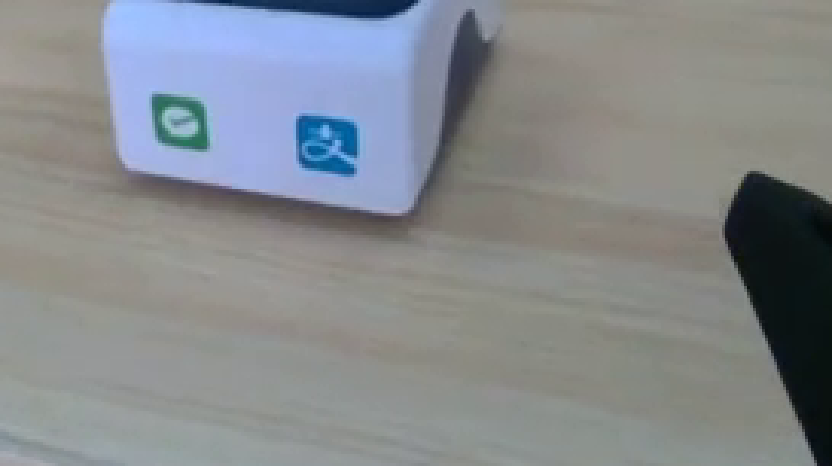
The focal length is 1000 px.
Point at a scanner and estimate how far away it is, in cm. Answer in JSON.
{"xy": [312, 22], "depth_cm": 27.0}
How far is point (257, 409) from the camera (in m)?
0.26
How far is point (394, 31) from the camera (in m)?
0.26
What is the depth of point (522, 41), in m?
0.36
